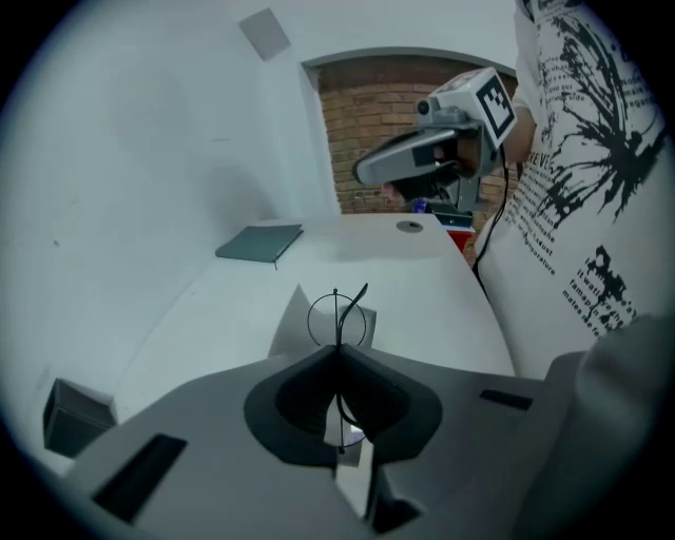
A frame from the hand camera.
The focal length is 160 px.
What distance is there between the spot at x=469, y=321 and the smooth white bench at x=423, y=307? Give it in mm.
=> 70 millimeters
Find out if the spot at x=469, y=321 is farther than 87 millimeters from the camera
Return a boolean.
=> true
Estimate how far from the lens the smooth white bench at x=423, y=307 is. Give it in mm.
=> 209 millimeters
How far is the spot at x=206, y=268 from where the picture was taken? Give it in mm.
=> 368 millimeters
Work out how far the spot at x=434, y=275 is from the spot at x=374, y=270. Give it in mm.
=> 105 millimeters
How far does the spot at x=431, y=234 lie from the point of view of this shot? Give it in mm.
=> 362 millimeters
